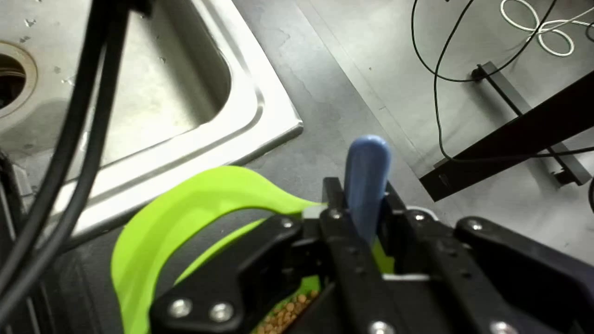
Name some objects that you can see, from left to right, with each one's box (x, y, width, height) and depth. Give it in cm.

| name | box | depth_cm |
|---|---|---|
| stainless steel sink | [0, 0, 303, 244] | 39.9 |
| black metal stand | [420, 62, 174, 139] | 46.2 |

